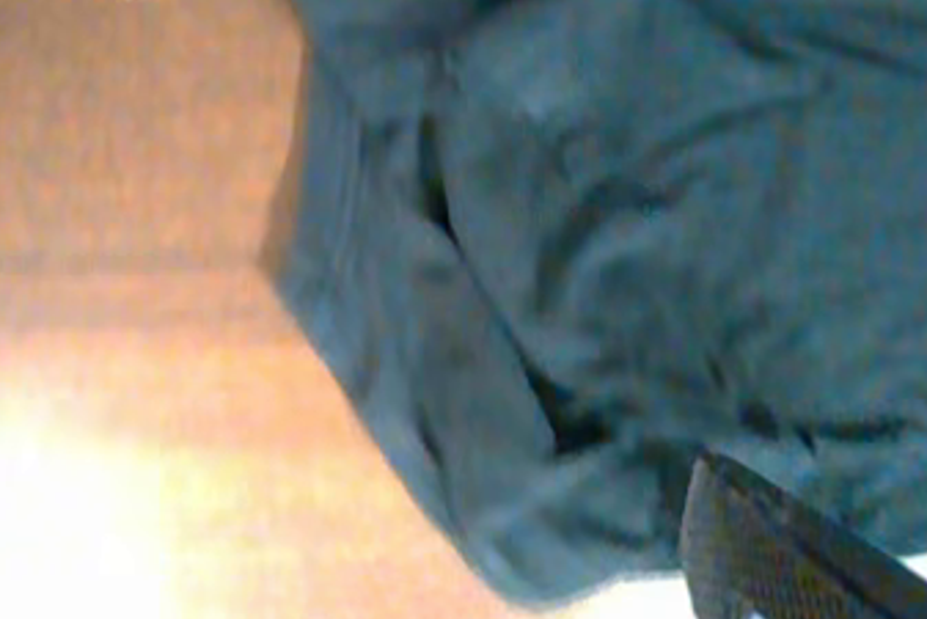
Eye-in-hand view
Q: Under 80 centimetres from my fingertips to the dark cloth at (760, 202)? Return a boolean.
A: True
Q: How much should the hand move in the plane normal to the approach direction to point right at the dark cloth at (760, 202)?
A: 17.7 centimetres to the right, 9.6 centimetres down
